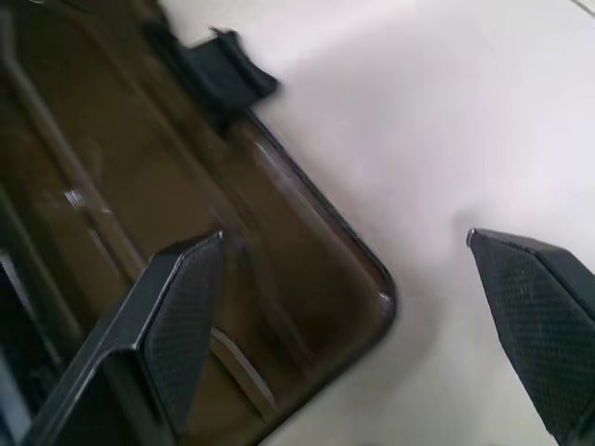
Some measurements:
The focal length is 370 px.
Looking through the camera, point <237, 274> is about one hundred four millimetres away.
The photo places point <513, 279> at a depth of seventy-nine millimetres.
By my estimate, point <406, 366> is ninety-one millimetres from the camera.
From the lens, point <50, 176> is about one hundred eleven millimetres away.
From the viewpoint of this photo, point <87, 240> is one hundred four millimetres away.
Point <266, 284> sits one hundred three millimetres from the camera.
In camera coordinates, point <472, 422> has a depth of eighty-six millimetres.
